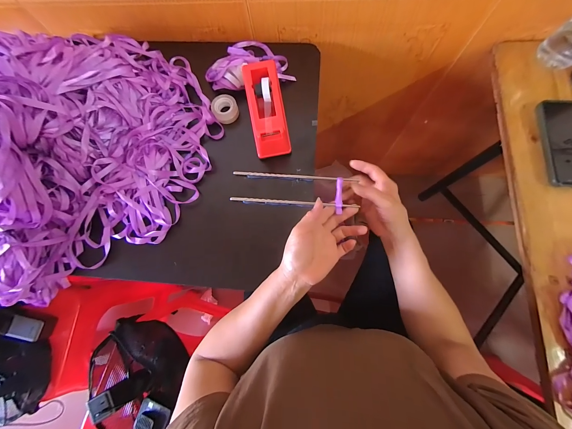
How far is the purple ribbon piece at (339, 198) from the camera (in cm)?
42.2
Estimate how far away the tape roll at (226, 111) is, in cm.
47.0
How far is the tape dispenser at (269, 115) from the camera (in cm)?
43.4
